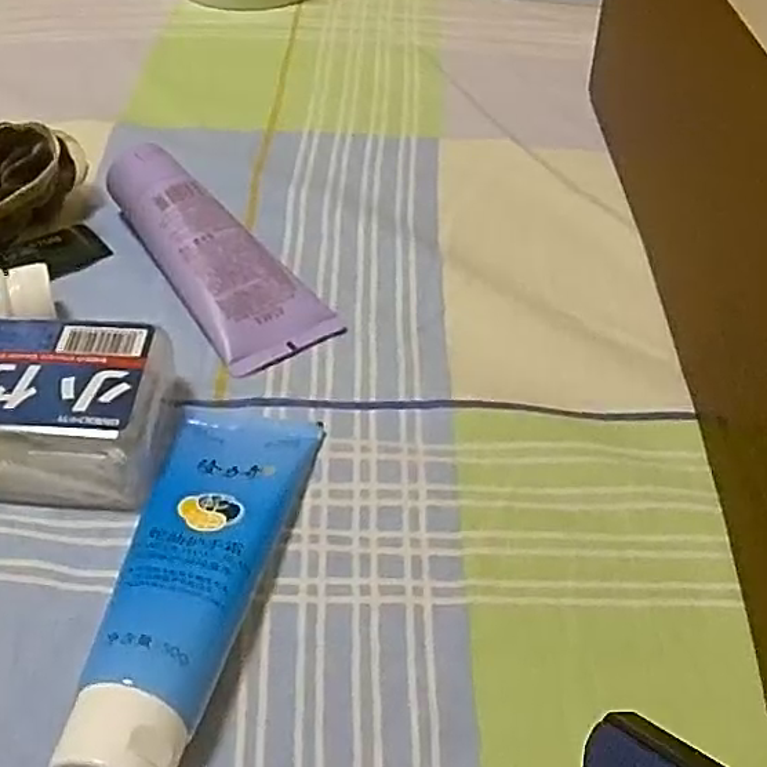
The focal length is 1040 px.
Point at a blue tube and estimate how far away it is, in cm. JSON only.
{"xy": [191, 569], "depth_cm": 26.6}
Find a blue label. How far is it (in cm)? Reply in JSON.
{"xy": [32, 410], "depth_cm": 29.1}
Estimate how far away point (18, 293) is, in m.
0.339
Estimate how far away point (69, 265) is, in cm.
37.9
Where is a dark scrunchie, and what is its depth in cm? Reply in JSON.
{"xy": [11, 168], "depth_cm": 36.1}
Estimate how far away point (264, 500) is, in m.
0.290
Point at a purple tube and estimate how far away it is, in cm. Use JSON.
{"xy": [218, 251], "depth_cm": 35.9}
